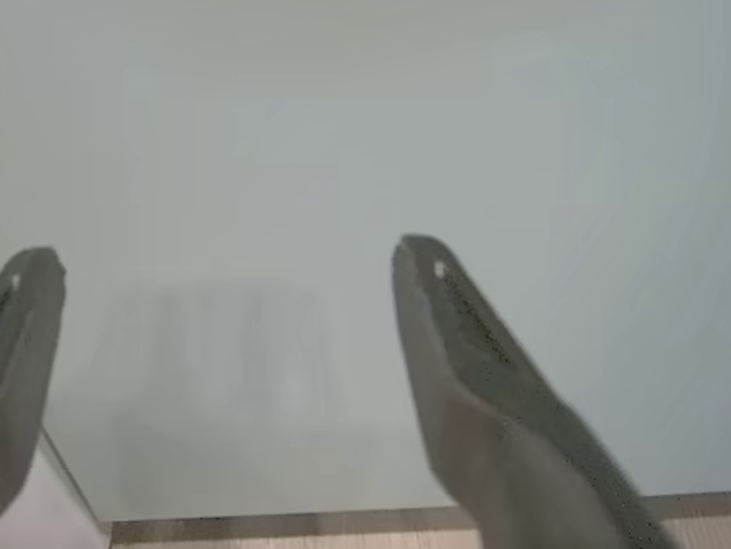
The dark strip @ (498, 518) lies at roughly 0.085 m from the camera.
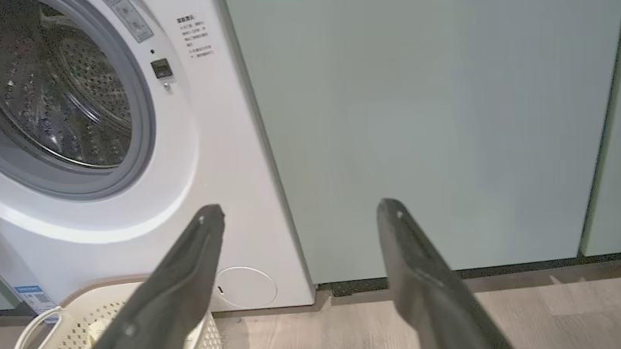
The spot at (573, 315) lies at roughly 0.600 m from the camera.
